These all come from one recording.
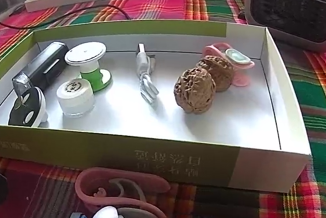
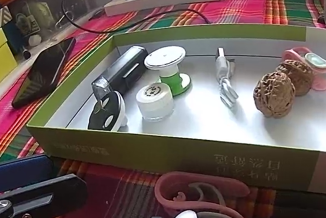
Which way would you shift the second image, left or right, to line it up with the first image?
left

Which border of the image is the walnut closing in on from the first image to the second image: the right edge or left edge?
right edge

